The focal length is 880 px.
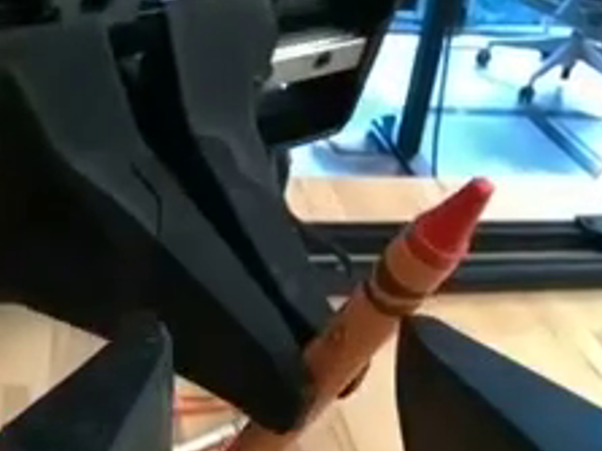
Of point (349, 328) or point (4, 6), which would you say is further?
point (4, 6)

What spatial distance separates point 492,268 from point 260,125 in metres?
0.489

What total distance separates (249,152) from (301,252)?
22 mm

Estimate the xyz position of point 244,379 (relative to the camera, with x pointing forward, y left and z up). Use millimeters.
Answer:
(145, 10, -25)

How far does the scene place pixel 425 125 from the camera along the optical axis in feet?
9.122

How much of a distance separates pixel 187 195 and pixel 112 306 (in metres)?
0.025

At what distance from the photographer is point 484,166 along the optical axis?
293.2 cm

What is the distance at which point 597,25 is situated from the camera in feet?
11.397

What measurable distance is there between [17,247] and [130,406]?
9.7 centimetres

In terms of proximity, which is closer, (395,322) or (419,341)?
(419,341)

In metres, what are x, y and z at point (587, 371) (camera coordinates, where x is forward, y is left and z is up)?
(0.622, -0.193, -0.099)

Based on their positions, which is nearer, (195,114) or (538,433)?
(538,433)

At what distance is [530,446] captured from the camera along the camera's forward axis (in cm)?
7.4

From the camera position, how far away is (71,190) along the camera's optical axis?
0.477ft

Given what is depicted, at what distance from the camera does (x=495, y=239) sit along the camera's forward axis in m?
0.735

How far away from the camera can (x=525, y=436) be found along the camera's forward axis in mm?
75

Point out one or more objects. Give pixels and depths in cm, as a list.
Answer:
- crayon (376,325): 12.6 cm

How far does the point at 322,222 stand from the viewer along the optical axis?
2.339 ft
